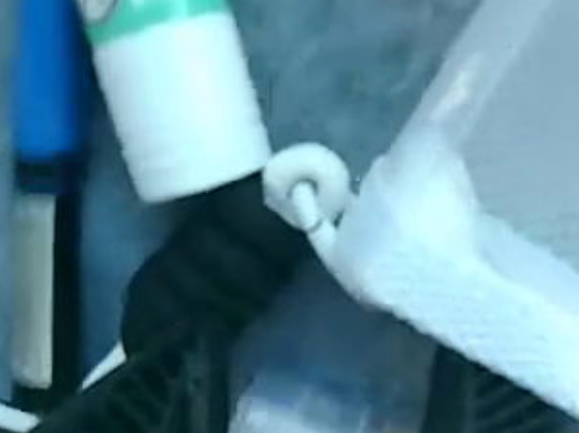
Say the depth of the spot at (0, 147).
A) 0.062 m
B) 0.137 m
B

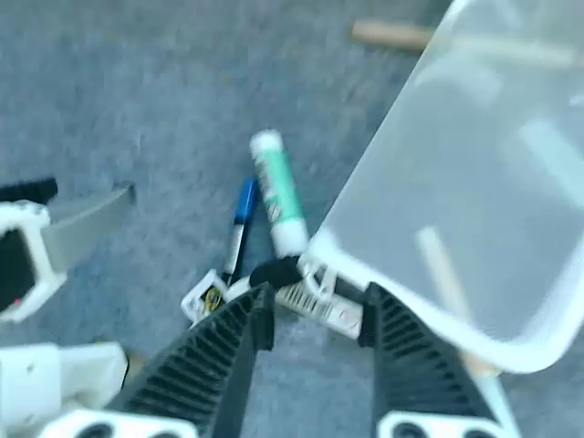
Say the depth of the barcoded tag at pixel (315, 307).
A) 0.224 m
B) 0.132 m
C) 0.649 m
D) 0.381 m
A

